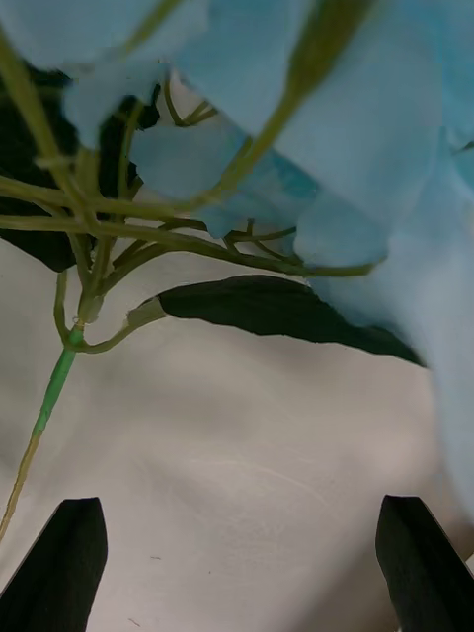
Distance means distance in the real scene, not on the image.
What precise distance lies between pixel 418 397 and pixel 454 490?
0.173ft

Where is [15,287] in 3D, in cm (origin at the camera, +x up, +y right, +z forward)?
(1.0, -7.4, 13.2)

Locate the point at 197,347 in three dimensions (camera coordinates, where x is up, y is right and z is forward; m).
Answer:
(-0.011, -0.012, 0.141)

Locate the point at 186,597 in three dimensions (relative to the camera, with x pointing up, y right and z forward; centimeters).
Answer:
(-13.5, -2.2, 18.4)

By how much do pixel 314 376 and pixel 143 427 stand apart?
6.9 centimetres

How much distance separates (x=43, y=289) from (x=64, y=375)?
0.033 m

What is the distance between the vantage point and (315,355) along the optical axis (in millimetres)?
144

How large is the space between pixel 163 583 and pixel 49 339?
0.422 ft

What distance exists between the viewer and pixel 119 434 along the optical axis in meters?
0.152

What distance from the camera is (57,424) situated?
0.150 m

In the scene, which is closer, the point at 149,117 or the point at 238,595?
the point at 149,117

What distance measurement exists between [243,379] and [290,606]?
0.129 metres

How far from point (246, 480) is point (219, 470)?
1.2 cm

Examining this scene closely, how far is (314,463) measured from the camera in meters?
0.160

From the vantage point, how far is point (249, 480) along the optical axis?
0.162 meters

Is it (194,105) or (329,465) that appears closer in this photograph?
(194,105)

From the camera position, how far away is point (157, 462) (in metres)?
0.157

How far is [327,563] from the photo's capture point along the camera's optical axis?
0.590 ft

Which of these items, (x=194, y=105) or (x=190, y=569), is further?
(x=190, y=569)

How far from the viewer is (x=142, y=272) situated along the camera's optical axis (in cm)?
13.2

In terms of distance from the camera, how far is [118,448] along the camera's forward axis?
15.5 cm
